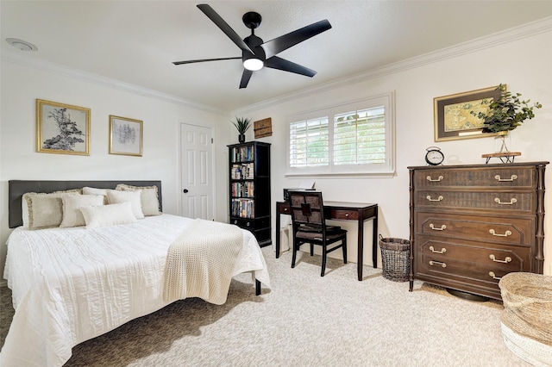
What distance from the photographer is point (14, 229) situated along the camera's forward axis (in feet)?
8.68

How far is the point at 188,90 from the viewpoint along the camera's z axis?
3.73 metres

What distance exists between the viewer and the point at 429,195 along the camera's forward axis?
7.58 ft

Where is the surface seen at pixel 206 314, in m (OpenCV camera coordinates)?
(-0.57, 1.07, 1.99)

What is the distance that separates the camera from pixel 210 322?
1.88 metres

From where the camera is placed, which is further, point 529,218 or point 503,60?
point 503,60

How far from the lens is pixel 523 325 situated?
1545 millimetres

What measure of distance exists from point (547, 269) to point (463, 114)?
1599 millimetres

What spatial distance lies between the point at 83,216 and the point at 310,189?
277 cm

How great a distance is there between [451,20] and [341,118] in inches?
59.2

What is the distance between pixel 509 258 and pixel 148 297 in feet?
8.96

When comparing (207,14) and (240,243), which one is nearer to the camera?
(207,14)

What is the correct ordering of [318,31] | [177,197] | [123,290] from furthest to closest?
[177,197] > [318,31] > [123,290]

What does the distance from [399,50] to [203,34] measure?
2.04 meters

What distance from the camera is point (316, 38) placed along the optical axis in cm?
237

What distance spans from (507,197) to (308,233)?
1.82 m

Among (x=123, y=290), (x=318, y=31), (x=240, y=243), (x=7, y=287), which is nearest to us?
(x=123, y=290)

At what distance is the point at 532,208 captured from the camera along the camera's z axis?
1.86m

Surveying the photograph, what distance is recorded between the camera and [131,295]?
1.51 metres

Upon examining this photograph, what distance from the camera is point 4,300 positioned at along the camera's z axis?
89.5 inches

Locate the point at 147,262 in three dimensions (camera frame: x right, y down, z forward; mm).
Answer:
(-841, 515, 1589)

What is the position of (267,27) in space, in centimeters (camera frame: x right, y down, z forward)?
(-7, -140, 218)

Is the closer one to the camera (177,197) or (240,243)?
(240,243)
